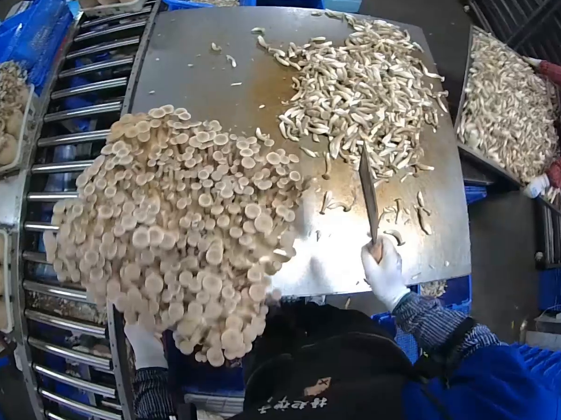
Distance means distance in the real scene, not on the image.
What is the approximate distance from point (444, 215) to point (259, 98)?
79.6 cm

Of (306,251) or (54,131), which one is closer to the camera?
(306,251)

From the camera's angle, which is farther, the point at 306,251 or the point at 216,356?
the point at 306,251

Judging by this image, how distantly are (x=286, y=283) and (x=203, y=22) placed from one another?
1.08 metres

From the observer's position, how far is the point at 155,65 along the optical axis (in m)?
0.95

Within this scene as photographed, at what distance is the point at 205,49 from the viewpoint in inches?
38.18

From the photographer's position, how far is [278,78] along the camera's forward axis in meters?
0.97

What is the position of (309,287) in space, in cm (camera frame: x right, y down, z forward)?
(8.8, 24.4, 87.3)

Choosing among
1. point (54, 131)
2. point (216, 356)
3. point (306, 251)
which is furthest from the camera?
point (54, 131)

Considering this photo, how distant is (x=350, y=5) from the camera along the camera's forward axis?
1.88m

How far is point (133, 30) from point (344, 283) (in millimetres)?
1458

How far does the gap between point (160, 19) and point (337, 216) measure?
44.40 inches

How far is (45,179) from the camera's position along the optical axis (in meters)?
0.96

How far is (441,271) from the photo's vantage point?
2.963ft

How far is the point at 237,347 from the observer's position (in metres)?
0.42

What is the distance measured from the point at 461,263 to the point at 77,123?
79.10 inches

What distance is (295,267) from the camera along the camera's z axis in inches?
34.91

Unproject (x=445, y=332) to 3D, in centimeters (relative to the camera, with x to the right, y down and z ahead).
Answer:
(28.3, 22.0, 40.6)

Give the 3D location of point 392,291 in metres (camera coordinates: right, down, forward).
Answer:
(0.215, 0.162, 0.512)

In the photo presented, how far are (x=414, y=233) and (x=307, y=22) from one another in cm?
95.6

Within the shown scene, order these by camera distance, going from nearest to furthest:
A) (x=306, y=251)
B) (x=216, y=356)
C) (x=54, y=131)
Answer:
(x=216, y=356), (x=306, y=251), (x=54, y=131)

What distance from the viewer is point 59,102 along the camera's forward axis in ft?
3.30
